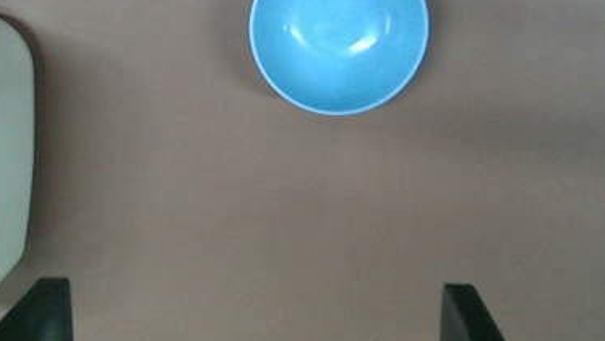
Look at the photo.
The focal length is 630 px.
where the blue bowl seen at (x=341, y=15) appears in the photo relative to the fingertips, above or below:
above
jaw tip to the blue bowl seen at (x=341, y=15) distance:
14.7in
